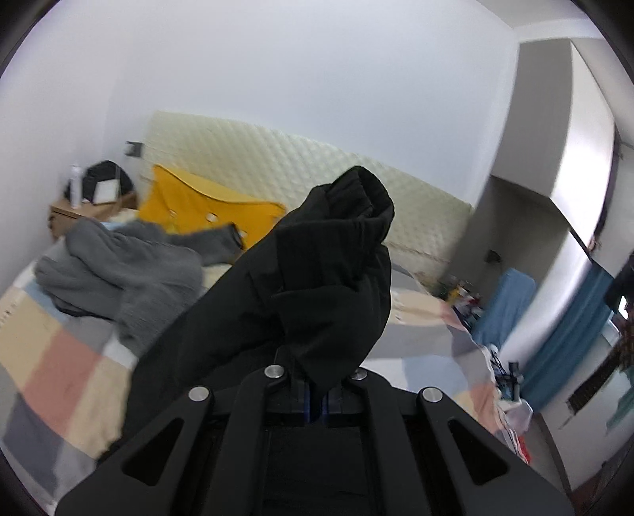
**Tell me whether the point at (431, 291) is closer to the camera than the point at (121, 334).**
no

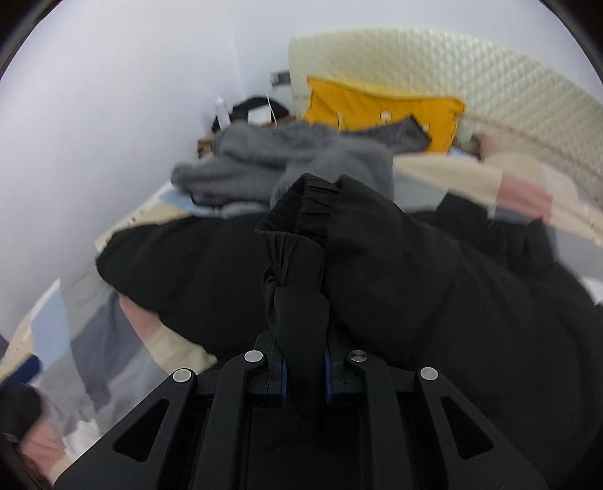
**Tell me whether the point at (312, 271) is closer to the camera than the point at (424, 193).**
yes

